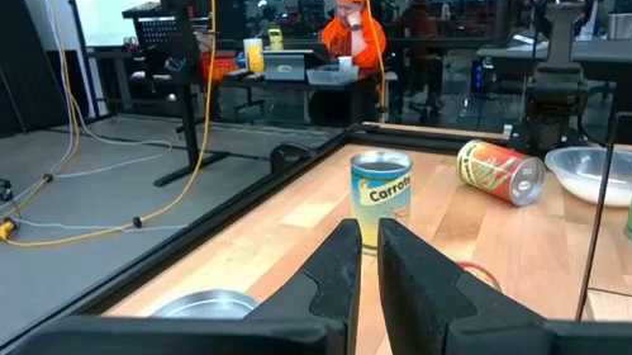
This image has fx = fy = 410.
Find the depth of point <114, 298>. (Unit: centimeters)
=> 38.7 centimeters.
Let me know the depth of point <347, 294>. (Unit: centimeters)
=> 6.6 centimeters.
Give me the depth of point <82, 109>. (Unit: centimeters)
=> 435.2 centimeters.
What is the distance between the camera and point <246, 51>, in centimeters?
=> 234.6 centimeters.
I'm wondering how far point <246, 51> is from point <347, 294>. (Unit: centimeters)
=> 243.2 centimeters.
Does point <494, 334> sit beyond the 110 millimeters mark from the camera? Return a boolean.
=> False
